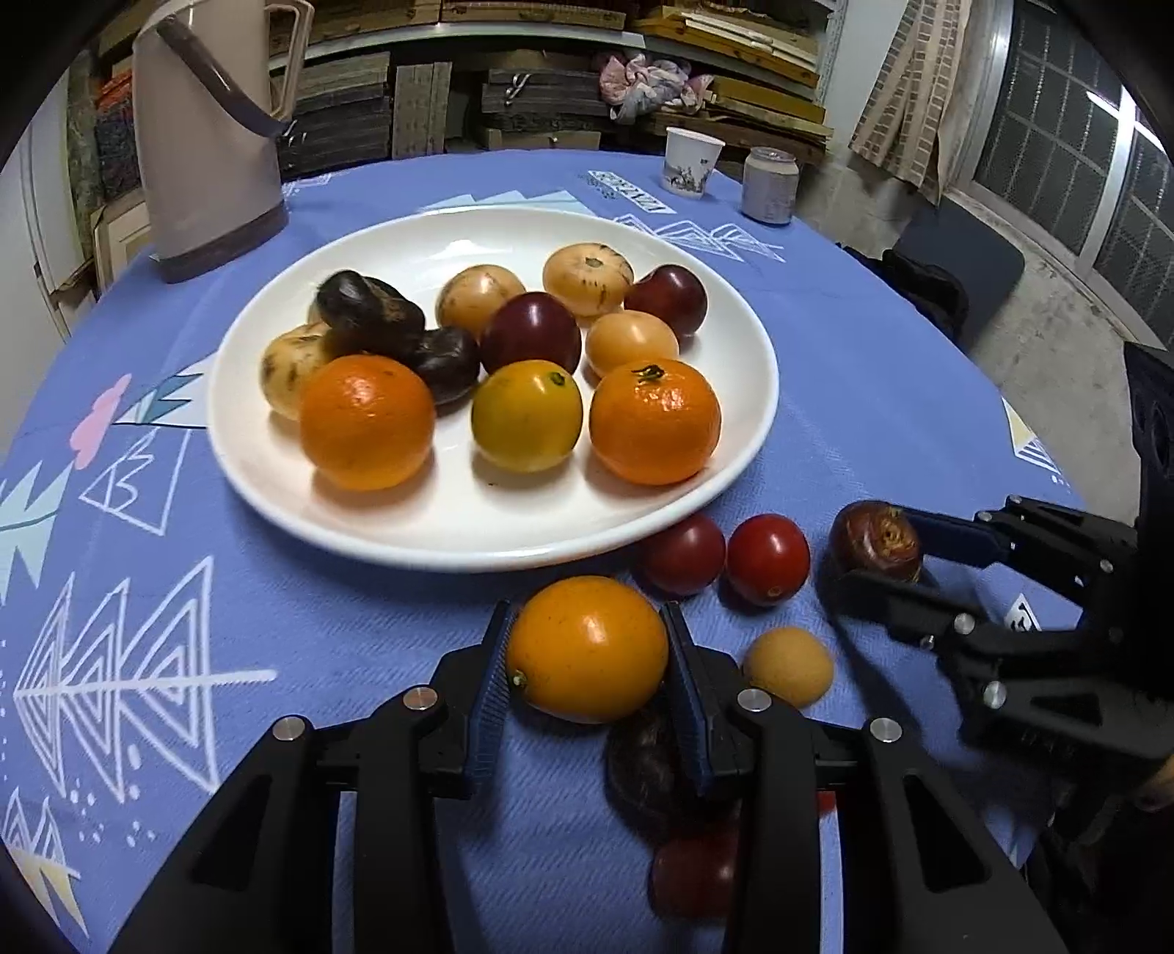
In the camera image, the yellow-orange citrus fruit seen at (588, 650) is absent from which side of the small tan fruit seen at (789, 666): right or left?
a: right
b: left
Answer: a
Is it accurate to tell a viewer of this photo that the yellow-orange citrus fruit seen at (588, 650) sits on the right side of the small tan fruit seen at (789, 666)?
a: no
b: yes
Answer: a
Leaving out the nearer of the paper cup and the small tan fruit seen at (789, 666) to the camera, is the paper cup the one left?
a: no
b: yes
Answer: b
